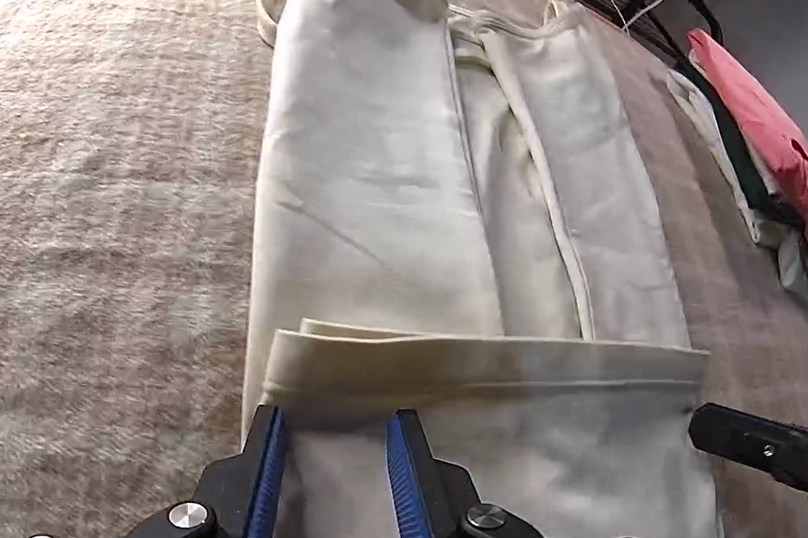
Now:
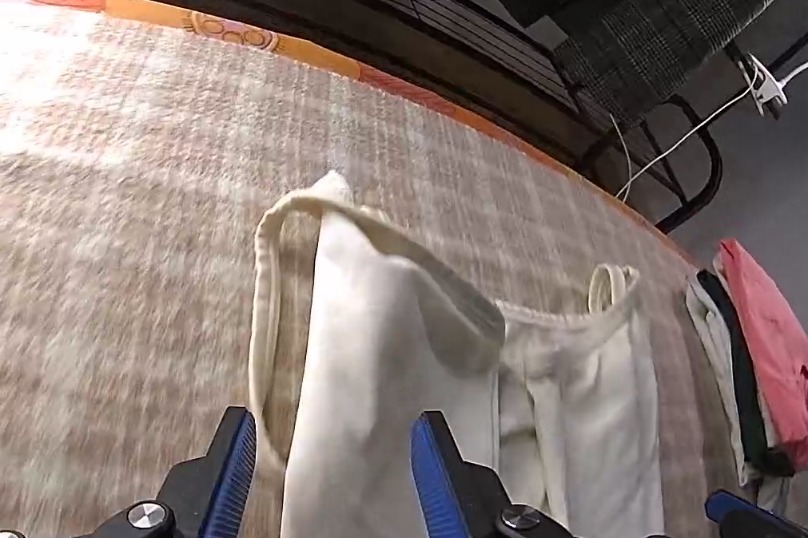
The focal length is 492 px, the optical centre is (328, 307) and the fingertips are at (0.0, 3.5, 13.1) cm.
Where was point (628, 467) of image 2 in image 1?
[591, 112]
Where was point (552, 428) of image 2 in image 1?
[506, 71]
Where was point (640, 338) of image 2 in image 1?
[588, 43]
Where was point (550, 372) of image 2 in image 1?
[494, 35]
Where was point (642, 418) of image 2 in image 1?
[593, 85]
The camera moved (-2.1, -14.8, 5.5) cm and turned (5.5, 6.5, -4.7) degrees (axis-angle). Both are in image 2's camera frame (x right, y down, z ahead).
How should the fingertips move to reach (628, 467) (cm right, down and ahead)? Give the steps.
In image 1: (591, 112)
Lens distortion: too large to triangulate
Depth ≈ 19.3 cm
Right of the camera ≈ 14.2 cm
Down from the camera ≈ 7.6 cm
Offset = (right, down, depth) - fingertips = (14.2, 7.6, 19.3) - (0.0, 3.5, 13.1) = (14.2, 4.1, 6.2) cm
Between the fingers? no
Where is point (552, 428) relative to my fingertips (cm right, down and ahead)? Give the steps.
In image 1: (506, 71)
Lens distortion: too large to triangulate
Depth ≈ 18.4 cm
Right of the camera ≈ 9.3 cm
Down from the camera ≈ 5.0 cm
Offset = (right, down, depth) - fingertips = (9.3, 5.0, 18.4) - (0.0, 3.5, 13.1) = (9.3, 1.5, 5.3) cm
Between the fingers? no
